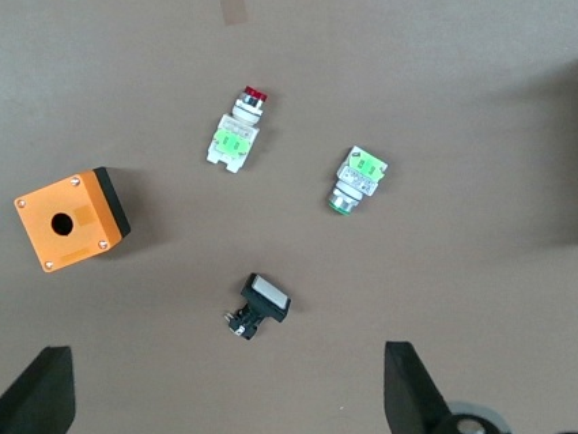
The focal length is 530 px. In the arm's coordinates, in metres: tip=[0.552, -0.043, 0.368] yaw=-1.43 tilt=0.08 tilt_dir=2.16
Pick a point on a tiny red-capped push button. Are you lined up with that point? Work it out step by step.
Tiny red-capped push button: at (237, 132)
Spot straight below the gripper: (281, 173)
Gap right in the picture ≈ -0.040 m
Gap up in the picture ≈ 0.044 m
Picture right, in the arm's axes = (cos(yaw), sin(yaw)) = (cos(-1.43), sin(-1.43)) = (0.140, -0.990)
Picture up, in the arm's axes = (-sin(yaw), cos(yaw)) = (0.990, 0.140)
Move = gap right · picture right + gap up · picture up = -0.040 · (0.140, -0.990) + 0.044 · (0.990, 0.140) = (0.038, 0.046) m
New position = tip + move = (0.552, -0.043) + (0.038, 0.046) = (0.590, 0.003) m
Distance to move = √(0.038² + 0.046²) = 0.060 m
Lined up (within 0.02 m)? 0.060 ≥ 0.02, so no
